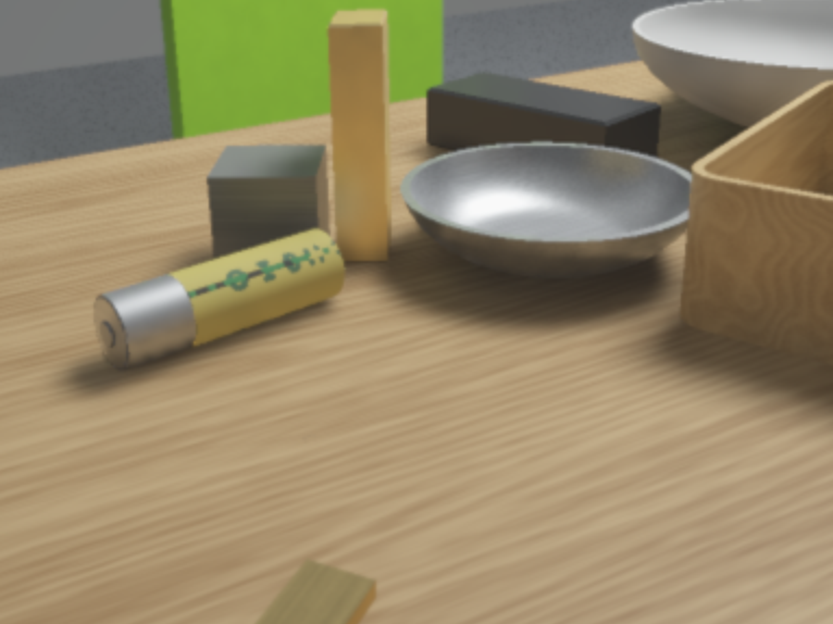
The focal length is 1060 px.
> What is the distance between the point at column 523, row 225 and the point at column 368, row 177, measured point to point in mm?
61
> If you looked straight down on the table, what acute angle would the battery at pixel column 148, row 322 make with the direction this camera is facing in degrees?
49
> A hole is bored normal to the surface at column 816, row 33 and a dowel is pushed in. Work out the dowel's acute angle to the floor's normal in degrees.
50
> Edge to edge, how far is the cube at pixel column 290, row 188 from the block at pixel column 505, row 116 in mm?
102
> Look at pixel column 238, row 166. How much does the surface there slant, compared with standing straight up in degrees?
89
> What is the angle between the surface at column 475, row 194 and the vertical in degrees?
49
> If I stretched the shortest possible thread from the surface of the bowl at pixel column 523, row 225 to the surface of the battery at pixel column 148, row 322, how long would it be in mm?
29
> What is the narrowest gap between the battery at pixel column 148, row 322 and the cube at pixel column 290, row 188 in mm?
5
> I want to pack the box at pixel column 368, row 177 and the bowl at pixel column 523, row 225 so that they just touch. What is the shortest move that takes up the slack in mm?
4
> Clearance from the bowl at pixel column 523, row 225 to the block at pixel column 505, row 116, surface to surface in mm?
18
